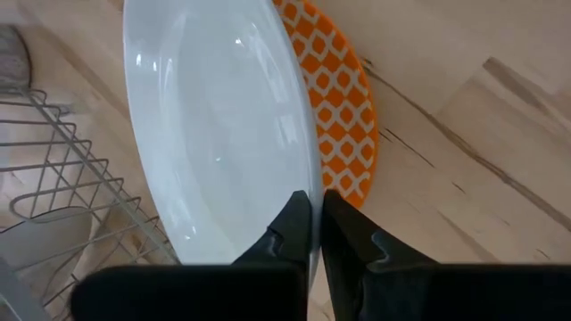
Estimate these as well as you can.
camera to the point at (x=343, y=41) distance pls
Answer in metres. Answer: about 0.191 m
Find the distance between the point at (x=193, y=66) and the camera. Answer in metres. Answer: about 0.176 m
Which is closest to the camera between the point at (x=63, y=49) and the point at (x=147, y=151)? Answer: the point at (x=147, y=151)
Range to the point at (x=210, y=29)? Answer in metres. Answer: about 0.158 m
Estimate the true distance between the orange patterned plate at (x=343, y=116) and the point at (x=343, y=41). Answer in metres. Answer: about 0.049 m
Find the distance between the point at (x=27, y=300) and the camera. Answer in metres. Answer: about 0.156 m
